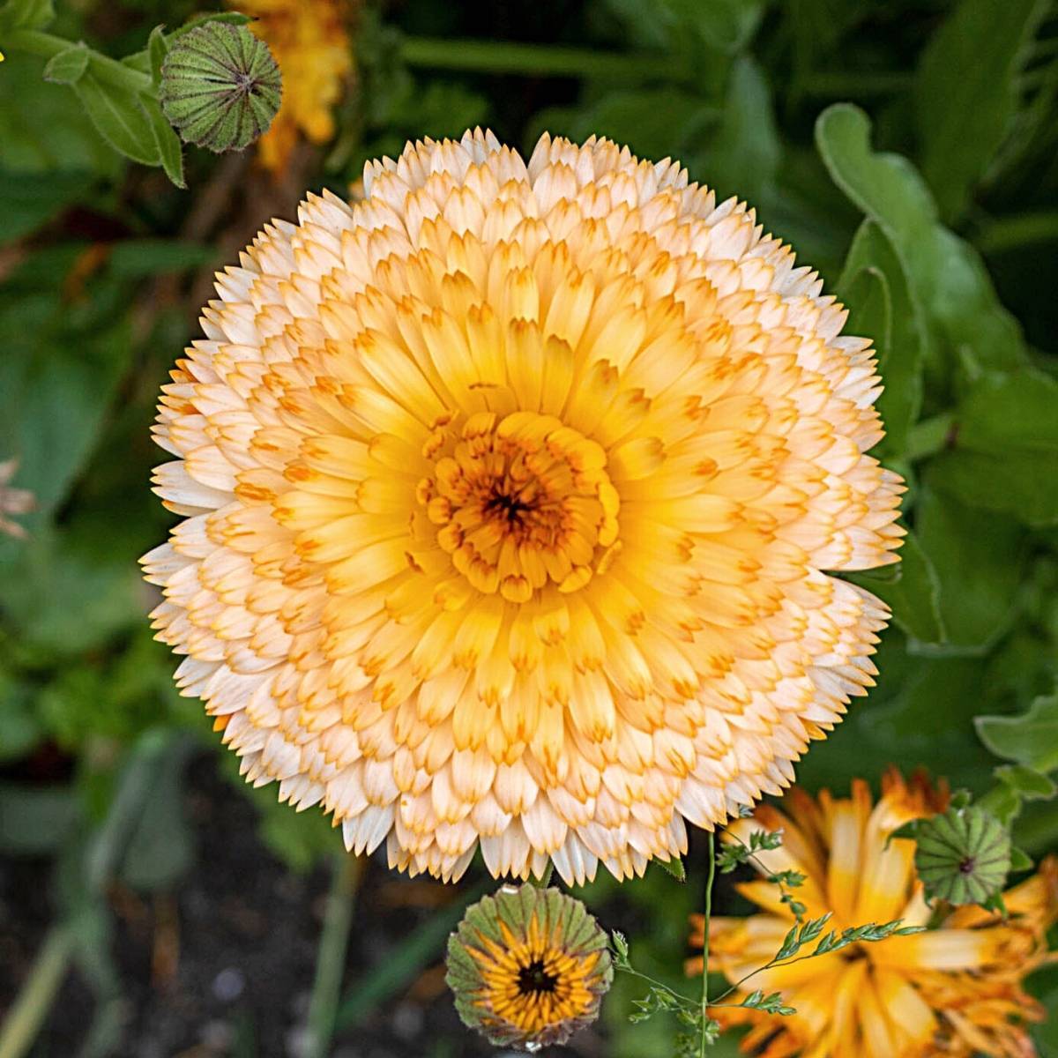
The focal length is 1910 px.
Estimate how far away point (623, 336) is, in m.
0.165
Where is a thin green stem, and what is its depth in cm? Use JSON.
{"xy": [538, 60], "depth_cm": 23.9}
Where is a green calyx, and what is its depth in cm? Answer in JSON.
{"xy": [515, 941], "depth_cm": 16.8}
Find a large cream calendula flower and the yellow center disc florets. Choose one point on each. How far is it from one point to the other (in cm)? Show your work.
Large cream calendula flower: at (520, 507), depth ≈ 18.0 cm
Yellow center disc florets: at (520, 502), depth ≈ 17.9 cm
Difference in the image plane ≈ 0.0 cm
Depth difference = 18.0 - 17.9 = 0.1 cm
Straight-line distance = sqrt(difference in the image plane^2 + depth difference^2) = sqrt(0.0^2 + 0.1^2) = 0.1 cm
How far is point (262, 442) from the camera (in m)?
0.167
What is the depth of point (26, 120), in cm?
25.3
